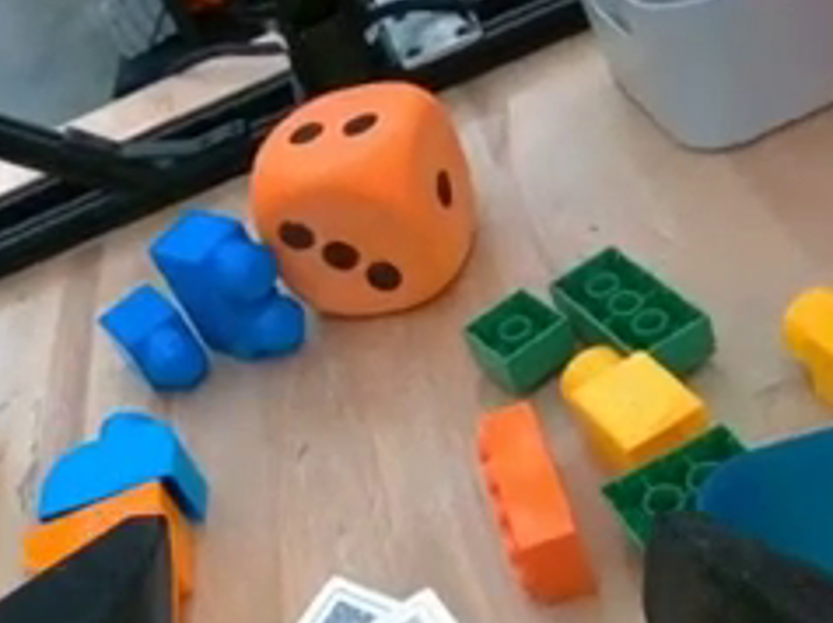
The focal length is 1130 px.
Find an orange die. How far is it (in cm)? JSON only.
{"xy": [365, 201], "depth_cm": 48.8}
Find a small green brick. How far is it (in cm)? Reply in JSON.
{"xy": [628, 309], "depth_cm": 42.8}
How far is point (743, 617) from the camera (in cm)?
8.5
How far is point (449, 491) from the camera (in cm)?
43.1
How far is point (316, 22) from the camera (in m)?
0.63
